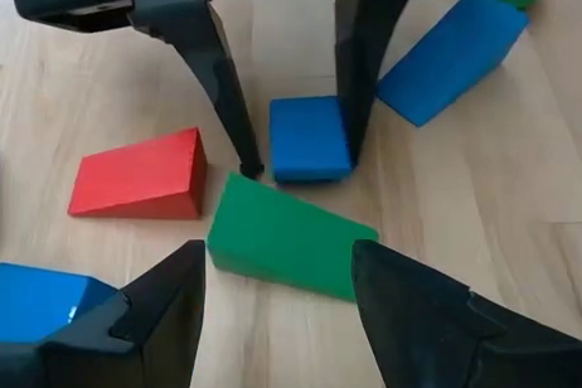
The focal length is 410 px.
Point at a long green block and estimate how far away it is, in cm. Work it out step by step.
Position in the image: (280, 241)
Opposite edges: (275, 281), (304, 203)
Size in pixels = √((304 − 275)² + (281 − 203)²) = 83 px
Physical size ≈ 3.1 cm
Depth = focal length × physical size / size in pixels = 410 × 3.1 / 83 = 15.3 cm
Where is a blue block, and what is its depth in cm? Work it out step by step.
Position in the image: (462, 49)
Opposite edges: (399, 113), (507, 3)
Size in pixels = √((507 − 399)² + (113 − 3)²) = 154 px
Physical size ≈ 6.6 cm
Depth = focal length × physical size / size in pixels = 410 × 6.6 / 154 = 17.6 cm
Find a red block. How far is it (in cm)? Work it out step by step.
Position in the image: (140, 180)
Opposite edges: (137, 144), (137, 217)
Size in pixels = 217 − 144 = 73 px
Physical size ≈ 3.1 cm
Depth = focal length × physical size / size in pixels = 410 × 3.1 / 73 = 17.4 cm
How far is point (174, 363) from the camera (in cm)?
7.8
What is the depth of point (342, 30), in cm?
16.7
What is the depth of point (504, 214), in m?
0.16
